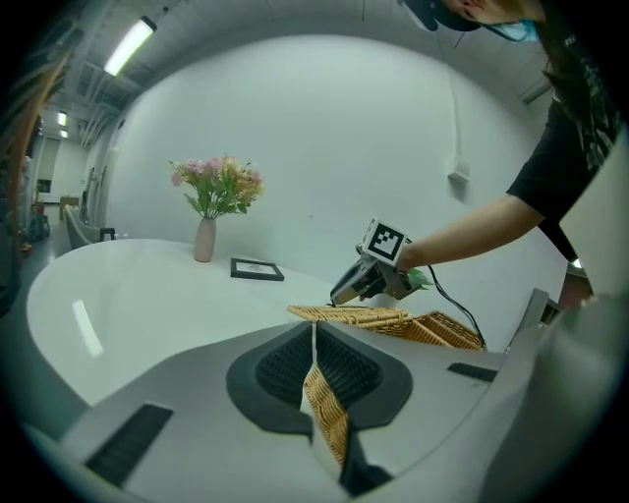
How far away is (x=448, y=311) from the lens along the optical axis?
1.669 feet

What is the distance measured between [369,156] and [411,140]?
0.21 meters

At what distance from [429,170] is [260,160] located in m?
0.69

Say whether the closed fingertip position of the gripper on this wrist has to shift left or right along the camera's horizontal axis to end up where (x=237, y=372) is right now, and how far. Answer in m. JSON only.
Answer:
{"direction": "left", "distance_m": 0.038}

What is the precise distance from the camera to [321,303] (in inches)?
15.18

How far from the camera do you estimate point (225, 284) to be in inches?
12.68

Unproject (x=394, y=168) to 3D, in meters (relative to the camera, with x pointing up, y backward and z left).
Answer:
(0.314, -0.489, -0.306)

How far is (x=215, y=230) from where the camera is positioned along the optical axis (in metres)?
0.40

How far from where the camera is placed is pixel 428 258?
0.24 metres

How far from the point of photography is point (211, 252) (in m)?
0.41

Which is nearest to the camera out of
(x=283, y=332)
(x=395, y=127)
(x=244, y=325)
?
(x=283, y=332)

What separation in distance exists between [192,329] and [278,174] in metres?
0.56

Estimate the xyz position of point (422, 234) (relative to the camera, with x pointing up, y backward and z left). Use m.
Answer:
(0.061, -0.502, -0.415)

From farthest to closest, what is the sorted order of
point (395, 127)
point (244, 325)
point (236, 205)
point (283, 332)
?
point (395, 127)
point (236, 205)
point (244, 325)
point (283, 332)

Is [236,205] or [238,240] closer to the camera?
[236,205]

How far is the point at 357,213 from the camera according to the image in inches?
20.69

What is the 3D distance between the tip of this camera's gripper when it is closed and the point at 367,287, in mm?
195

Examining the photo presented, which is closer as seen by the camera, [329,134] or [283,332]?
[283,332]

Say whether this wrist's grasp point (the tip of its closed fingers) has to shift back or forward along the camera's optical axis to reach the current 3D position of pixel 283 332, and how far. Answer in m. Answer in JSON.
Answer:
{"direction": "back", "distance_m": 0.025}

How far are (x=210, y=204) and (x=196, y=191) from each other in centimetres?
8.2

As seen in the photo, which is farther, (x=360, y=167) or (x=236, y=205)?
(x=360, y=167)

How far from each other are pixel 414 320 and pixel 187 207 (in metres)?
0.85

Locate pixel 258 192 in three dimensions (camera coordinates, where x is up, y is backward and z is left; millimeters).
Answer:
(166, -394, 159)

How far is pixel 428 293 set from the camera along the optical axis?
516 mm

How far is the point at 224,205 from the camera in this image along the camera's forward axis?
36.5 cm

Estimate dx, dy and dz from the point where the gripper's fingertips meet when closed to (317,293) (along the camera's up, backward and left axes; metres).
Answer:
(-0.078, -0.331, -0.002)

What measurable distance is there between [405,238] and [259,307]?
1.009 feet
